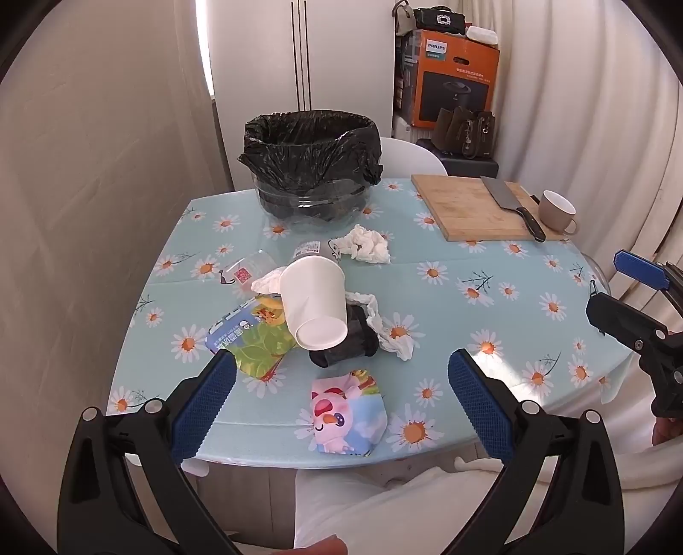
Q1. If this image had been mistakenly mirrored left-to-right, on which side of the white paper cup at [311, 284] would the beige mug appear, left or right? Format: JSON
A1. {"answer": "left"}

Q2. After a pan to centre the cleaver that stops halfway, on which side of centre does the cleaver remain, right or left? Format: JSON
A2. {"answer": "right"}

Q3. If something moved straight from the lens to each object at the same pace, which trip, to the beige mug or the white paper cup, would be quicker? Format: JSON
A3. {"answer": "the white paper cup"}

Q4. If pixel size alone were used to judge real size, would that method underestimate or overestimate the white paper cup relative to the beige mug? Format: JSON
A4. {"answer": "overestimate"}

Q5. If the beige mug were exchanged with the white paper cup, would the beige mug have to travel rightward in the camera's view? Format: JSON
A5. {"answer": "no"}

